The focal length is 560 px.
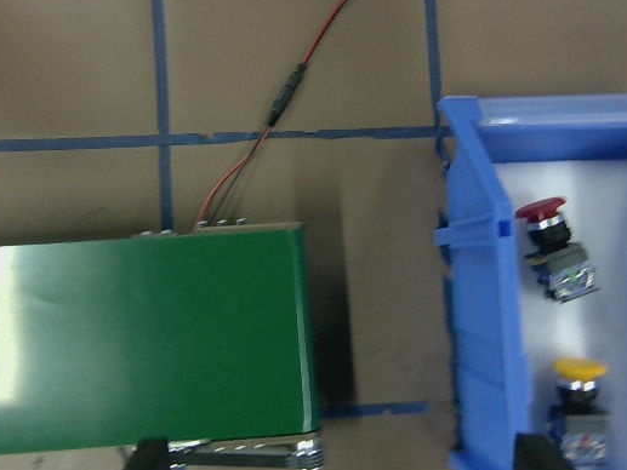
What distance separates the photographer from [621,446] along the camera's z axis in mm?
461

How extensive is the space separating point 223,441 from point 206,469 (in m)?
0.091

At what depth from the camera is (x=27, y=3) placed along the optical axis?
47.5cm

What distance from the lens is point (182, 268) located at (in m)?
0.405

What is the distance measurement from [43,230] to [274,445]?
260mm

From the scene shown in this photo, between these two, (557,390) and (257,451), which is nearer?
(257,451)

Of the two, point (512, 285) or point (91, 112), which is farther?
point (91, 112)

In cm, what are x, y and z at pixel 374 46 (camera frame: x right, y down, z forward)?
(5.2, -16.3, 49.4)

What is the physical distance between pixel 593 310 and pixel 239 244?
0.961 feet

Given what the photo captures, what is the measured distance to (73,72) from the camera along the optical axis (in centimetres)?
47.5

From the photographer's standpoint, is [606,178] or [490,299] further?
[606,178]

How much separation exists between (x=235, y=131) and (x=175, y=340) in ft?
0.611

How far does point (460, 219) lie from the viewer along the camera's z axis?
0.439 metres

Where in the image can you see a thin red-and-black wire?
(283, 101)

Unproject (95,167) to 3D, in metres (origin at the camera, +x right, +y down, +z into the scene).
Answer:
(-0.184, -0.057, 0.472)

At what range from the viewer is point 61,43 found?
1.559ft

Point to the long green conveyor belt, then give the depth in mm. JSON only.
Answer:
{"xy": [101, 344], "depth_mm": 399}

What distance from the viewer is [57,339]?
0.397 metres

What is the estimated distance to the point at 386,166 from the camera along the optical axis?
49.0cm
